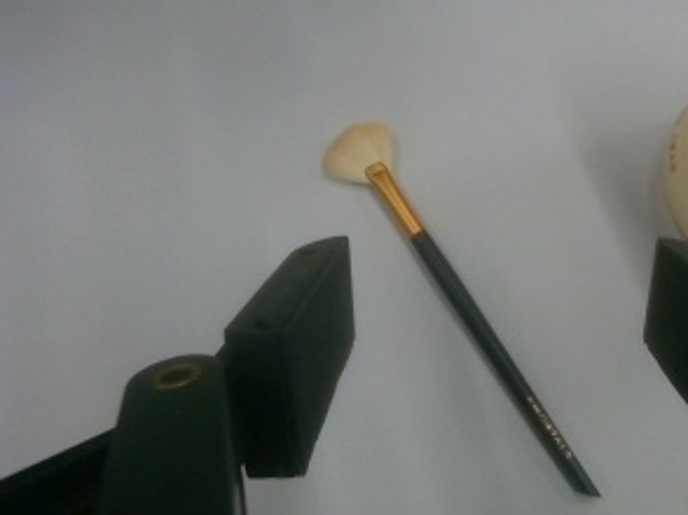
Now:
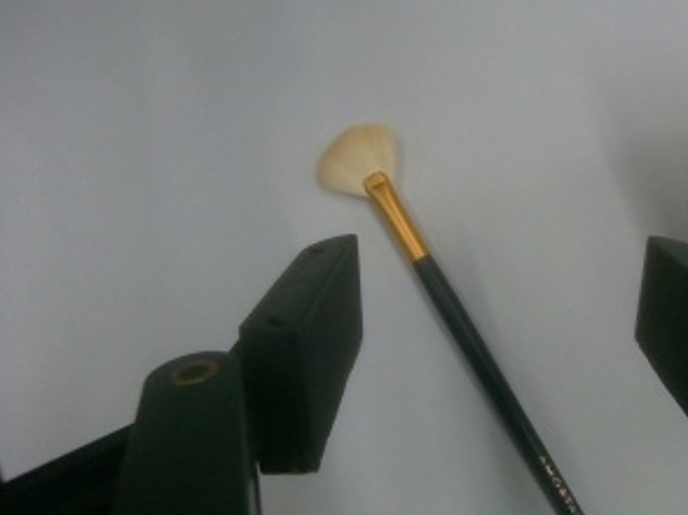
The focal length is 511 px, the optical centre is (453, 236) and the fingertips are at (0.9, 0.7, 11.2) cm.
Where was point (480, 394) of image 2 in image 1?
[486, 365]
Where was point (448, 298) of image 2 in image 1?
[445, 271]
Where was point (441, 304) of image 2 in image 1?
[439, 276]
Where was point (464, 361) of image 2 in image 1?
[466, 331]
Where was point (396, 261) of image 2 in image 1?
[396, 239]
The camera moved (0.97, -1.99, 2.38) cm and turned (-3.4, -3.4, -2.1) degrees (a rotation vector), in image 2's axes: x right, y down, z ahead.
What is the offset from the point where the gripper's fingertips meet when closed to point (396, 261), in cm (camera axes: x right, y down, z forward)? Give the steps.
Same point in image 1: (396, 239)
Lens distortion: small
Corrected for the turn = (396, 239) rotated by (3.4, 3.4, 2.1) degrees = (427, 207)
Disparity in y = 207 − 261 = -54 px
Pixels from centre = 207 − 236 = -29 px
Depth = (focal length × move down − pixels from centre × move ahead) ÷ disparity = (511 × (-1.99) − (-29) × 2.38) ÷ (-54) = (-1016.89 − (-69.02)) ÷ (-54) = -947.87 ÷ (-54) = 17.6 cm
Right of the camera = (x − centre x) × depth ÷ focal length = (396 − 453) × 17.6 ÷ 511 = -2.0 cm
Down from the camera = (y − centre y) × depth ÷ focal length = (261 − 236) × 17.6 ÷ 511 = 0.9 cm
From the fingertips = (right, down, depth) − fingertips = (-2.0, 0.9, 17.6) − (0.9, 0.7, 11.2) = (-2.9, 0.2, 6.4) cm
Between the fingers? no
